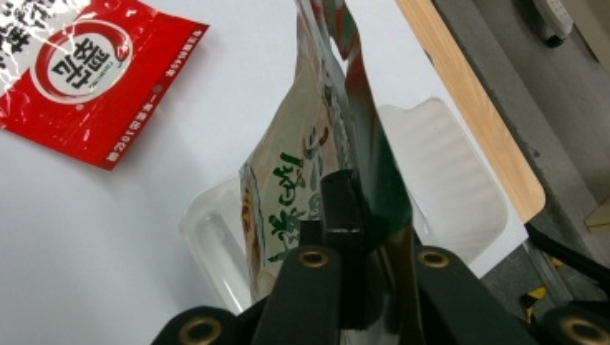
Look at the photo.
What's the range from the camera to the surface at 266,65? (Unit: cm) Estimated at 36.2 cm.
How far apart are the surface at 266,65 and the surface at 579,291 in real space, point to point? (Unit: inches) 56.9 in or so.
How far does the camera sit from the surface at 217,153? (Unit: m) It's about 0.319 m away.
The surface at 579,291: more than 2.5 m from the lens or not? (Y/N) N
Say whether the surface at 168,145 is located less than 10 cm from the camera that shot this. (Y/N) N
